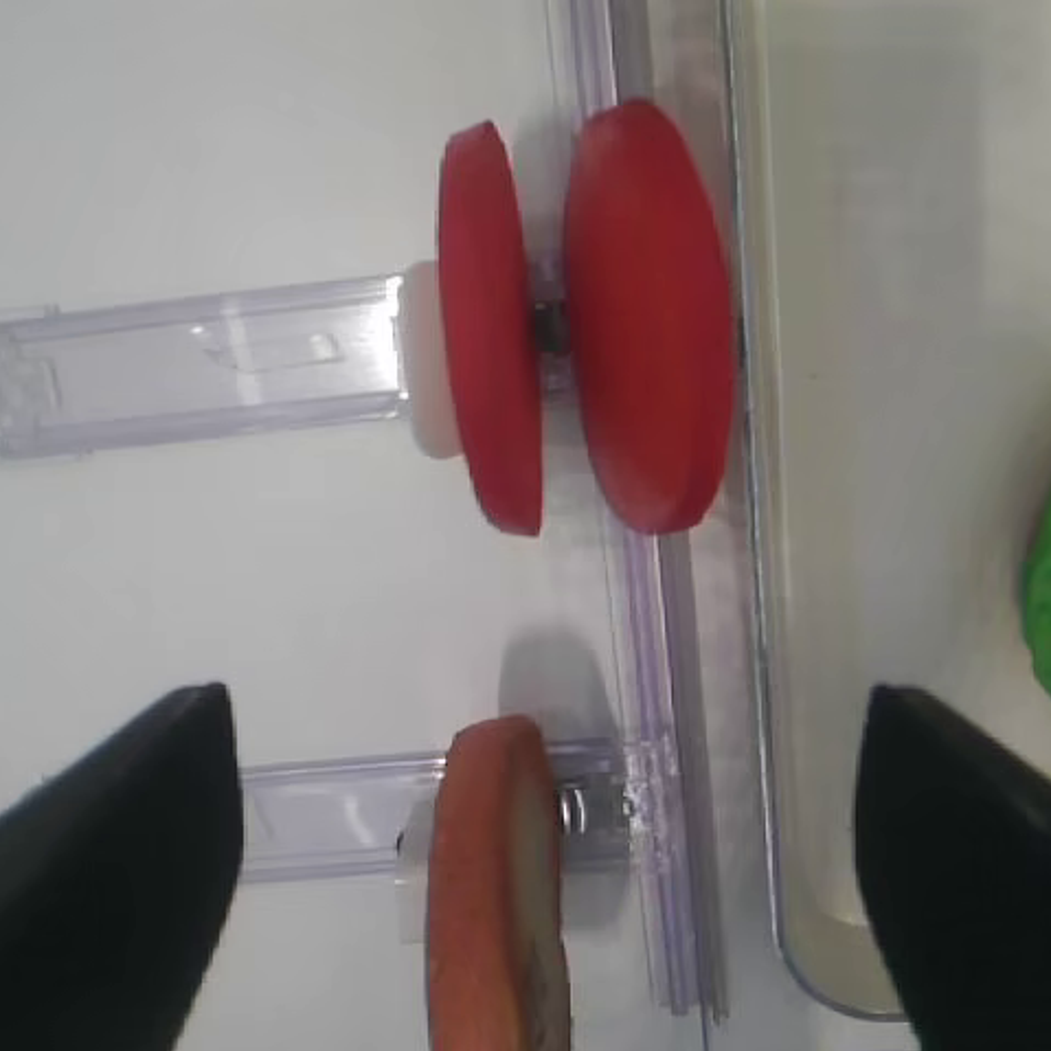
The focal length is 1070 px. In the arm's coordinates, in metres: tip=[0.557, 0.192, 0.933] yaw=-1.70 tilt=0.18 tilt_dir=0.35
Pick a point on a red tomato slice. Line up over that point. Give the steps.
Red tomato slice: pixel (494, 363)
Where the gripper would land: (585, 459)
Gap right in the picture ≈ -0.013 m
Gap up in the picture ≈ 0.034 m
Picture right, in the arm's axes = (cos(yaw), sin(yaw)) = (cos(-1.70), sin(-1.70)) = (-0.129, -0.992)
Picture up, in the arm's axes = (-sin(yaw), cos(yaw)) = (0.992, -0.129)
Move = gap right × picture right + gap up × picture up = -0.013 × (-0.129, -0.992) + 0.034 × (0.992, -0.129) = (0.035, 0.009) m
Target = tip + move = (0.557, 0.192) + (0.035, 0.009) = (0.592, 0.201) m
Distance to move = √(0.035² + 0.009²) = 0.036 m
Lined up before the move (within 0.02 m)? 0.036 ≥ 0.02, so no
